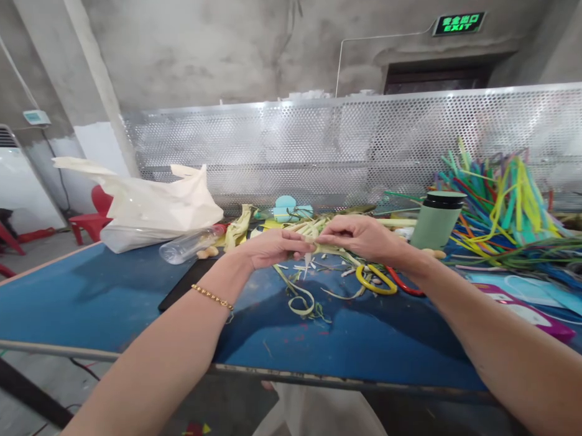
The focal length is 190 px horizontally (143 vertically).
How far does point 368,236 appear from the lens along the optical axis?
0.264 meters

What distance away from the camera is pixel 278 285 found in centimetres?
35.3

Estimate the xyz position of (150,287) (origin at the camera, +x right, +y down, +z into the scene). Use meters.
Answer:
(-0.266, 0.174, 0.336)

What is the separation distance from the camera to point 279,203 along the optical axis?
74.1cm

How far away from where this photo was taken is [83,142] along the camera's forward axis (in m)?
1.920

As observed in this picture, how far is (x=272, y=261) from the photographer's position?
0.306m

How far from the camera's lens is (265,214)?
2.496ft

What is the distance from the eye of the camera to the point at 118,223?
1.418 feet

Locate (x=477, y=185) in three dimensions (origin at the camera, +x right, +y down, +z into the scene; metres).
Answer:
(0.570, -0.133, 0.670)

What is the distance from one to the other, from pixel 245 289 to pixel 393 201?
89.2cm

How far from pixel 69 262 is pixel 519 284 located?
92.7cm

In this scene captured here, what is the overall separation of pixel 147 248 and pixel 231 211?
1.166 ft

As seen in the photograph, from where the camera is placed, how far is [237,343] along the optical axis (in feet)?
0.772

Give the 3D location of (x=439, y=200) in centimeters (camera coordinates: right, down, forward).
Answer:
(32.2, -5.1, 46.6)

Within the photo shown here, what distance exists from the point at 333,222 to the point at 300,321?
7.73 inches

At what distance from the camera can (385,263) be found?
10.10 inches

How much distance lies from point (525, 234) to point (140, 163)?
3.895 ft
